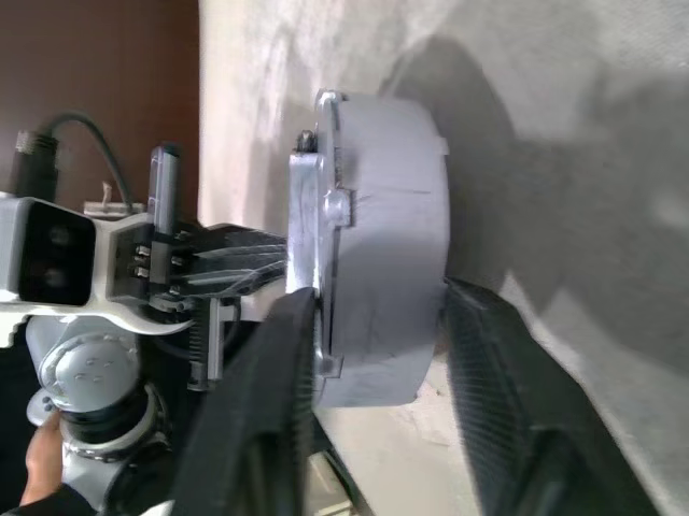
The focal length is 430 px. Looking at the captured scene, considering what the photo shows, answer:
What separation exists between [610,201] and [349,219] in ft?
0.173

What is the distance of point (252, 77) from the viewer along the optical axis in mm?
341

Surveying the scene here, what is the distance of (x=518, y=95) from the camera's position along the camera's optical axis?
0.336 ft

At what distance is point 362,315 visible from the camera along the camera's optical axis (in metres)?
0.093

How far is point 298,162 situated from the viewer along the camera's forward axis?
0.112m

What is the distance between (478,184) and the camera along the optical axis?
116mm

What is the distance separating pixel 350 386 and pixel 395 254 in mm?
35

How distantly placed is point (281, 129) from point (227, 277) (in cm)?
13.8

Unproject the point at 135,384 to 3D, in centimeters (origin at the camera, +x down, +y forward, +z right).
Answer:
(9.0, 29.5, -14.3)

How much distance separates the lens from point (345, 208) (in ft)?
0.287

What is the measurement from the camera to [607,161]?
84 millimetres

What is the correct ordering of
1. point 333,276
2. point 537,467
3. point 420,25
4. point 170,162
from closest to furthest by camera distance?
point 537,467 < point 333,276 < point 420,25 < point 170,162

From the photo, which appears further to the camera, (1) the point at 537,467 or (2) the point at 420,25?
(2) the point at 420,25

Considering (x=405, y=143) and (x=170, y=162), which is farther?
(x=170, y=162)

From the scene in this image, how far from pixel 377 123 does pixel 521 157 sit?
3.6 centimetres

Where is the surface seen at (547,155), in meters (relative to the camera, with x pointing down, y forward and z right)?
(-0.023, 0.096, 0.048)

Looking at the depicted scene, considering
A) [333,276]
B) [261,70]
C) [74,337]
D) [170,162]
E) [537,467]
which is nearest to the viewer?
[537,467]

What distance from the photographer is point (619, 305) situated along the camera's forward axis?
84 millimetres

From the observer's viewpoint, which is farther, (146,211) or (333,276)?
(146,211)

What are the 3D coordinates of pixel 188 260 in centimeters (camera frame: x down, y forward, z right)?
(0.2, 19.7, -7.0)

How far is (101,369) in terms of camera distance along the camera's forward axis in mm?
277

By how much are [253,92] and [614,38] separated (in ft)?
0.991
